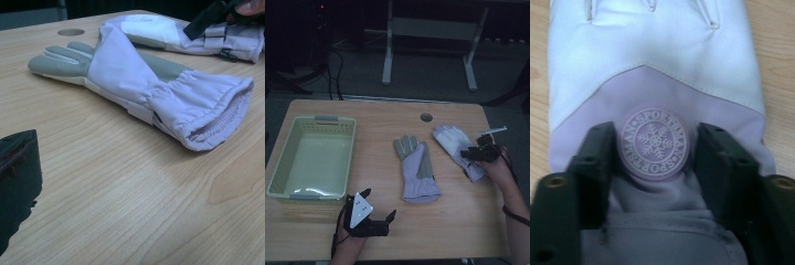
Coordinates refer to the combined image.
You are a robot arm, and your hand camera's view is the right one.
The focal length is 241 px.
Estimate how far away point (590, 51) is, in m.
0.111
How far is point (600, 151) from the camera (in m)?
0.076
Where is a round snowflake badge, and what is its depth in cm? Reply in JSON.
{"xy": [653, 141], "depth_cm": 8.9}
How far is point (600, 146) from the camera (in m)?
0.079
